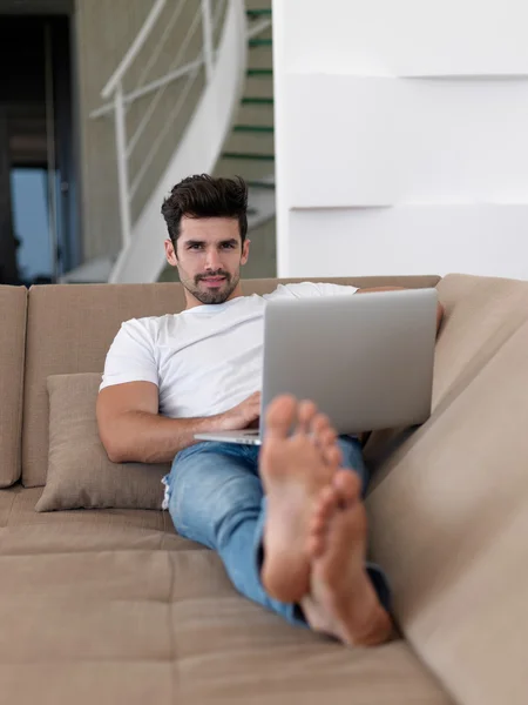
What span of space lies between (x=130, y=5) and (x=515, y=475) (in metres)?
5.96

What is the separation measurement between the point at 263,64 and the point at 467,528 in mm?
4261

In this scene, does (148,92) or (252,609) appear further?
(148,92)

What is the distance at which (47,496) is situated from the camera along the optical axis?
180 cm

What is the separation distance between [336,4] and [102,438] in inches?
80.1

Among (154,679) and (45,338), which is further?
(45,338)

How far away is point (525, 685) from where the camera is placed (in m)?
0.93

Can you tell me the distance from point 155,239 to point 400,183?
2508 mm

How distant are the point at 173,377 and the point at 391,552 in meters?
0.73

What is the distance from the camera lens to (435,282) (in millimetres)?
2299

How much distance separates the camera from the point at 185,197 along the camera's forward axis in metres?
2.01

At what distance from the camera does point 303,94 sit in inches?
125

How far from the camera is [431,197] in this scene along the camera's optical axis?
10.9 ft

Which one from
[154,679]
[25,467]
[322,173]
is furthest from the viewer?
[322,173]

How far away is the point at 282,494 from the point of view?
1021 millimetres

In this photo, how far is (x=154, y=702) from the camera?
977 mm

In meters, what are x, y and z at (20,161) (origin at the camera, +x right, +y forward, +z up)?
(-1.86, 6.82, 1.46)

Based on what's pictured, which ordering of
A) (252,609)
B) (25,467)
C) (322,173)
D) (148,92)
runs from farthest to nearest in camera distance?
(148,92)
(322,173)
(25,467)
(252,609)

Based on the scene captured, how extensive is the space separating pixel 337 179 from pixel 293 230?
245mm

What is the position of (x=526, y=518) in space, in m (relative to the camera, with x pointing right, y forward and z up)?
(0.34, 1.16, -0.22)

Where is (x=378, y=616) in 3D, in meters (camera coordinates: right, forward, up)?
(0.14, 1.10, -0.32)

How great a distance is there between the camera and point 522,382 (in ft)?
4.65

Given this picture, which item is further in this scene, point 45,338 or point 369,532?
point 45,338
